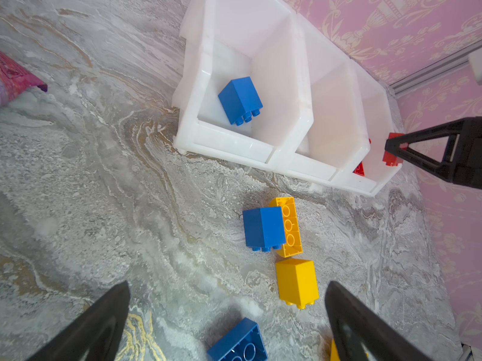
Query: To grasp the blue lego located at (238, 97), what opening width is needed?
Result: 1.7 inches
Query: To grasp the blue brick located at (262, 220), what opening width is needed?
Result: 1.7 inches
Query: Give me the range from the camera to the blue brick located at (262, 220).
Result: 8.3 inches
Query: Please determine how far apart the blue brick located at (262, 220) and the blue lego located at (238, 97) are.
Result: 5.1 inches
